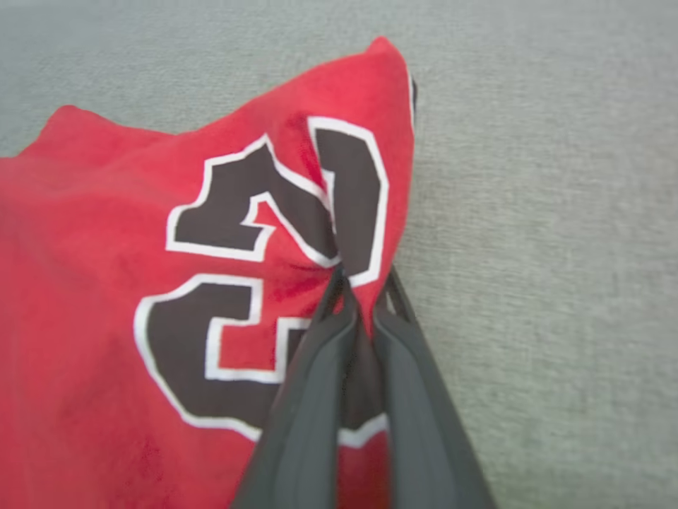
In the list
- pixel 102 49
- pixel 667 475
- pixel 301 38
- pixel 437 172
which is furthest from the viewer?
pixel 102 49

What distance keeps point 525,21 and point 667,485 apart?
0.227m

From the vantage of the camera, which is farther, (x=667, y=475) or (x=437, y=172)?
(x=437, y=172)

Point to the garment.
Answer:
(58, 340)

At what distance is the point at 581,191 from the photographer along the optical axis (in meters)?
0.130

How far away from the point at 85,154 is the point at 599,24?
285 millimetres

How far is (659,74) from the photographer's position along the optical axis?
152 mm

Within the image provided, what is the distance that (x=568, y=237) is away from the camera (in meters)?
0.122

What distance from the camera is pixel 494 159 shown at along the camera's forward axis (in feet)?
0.469

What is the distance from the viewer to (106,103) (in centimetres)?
20.9

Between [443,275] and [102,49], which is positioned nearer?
[443,275]

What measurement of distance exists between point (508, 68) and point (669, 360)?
0.489ft

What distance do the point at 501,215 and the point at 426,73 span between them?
0.305 feet

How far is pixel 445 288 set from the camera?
0.400ft

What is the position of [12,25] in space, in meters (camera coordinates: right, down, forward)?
(-0.287, -0.201, 0.305)

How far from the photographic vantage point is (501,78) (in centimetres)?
16.6

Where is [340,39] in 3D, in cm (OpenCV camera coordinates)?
(0.1, -12.8, 20.3)

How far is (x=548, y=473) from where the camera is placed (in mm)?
94
